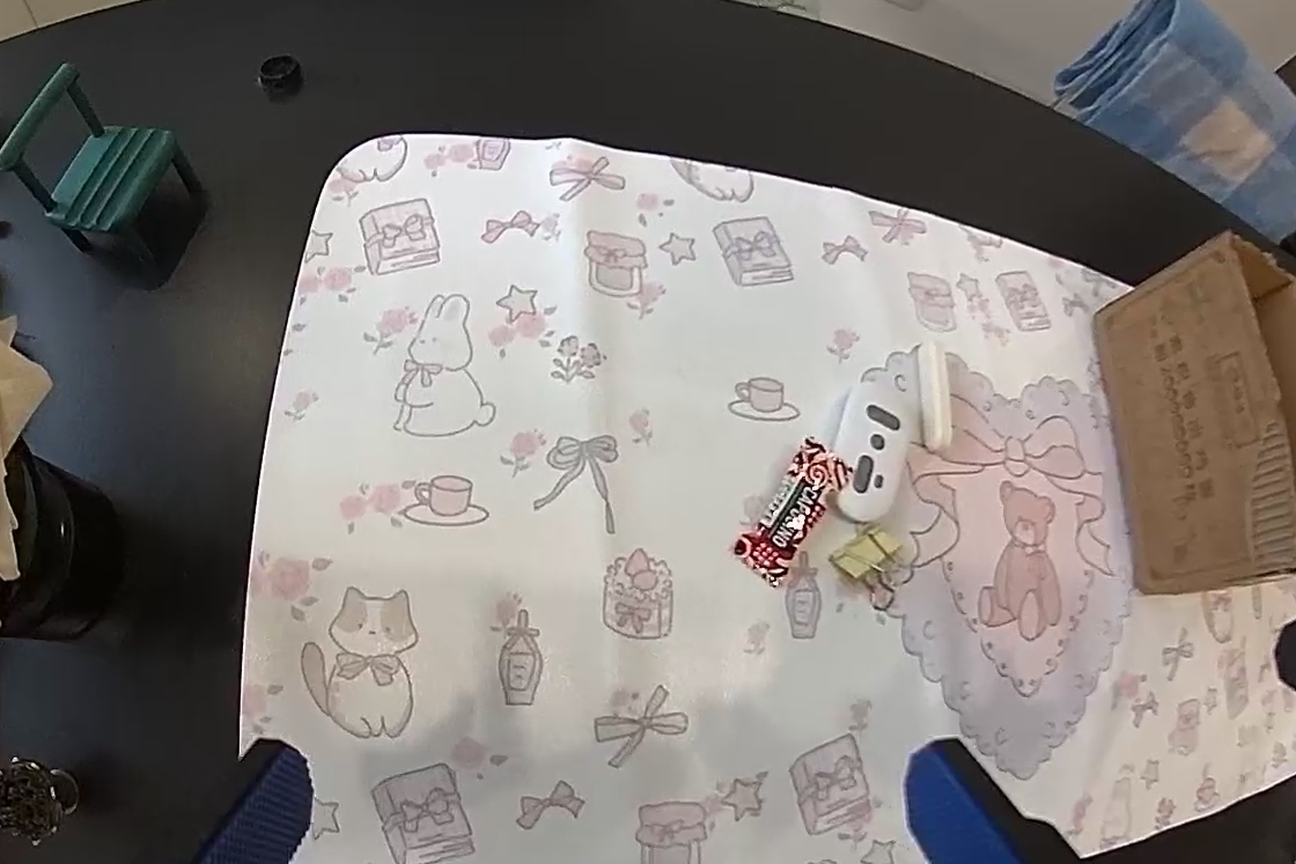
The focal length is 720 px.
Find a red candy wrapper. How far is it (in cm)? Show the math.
Location: (814, 474)
Endpoints: (753, 569), (833, 453)
Apparent size = sqrt((833 - 753)^2 + (569 - 453)^2) = 141 px
Real size: about 6.6 cm
Depth = focal length * real size / apparent size = 720 * 6.6 / 141 = 33.7 cm
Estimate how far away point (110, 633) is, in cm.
26.6
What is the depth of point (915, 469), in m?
0.34
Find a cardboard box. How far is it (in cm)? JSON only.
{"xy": [1193, 510], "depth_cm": 30.8}
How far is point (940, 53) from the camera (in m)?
1.10
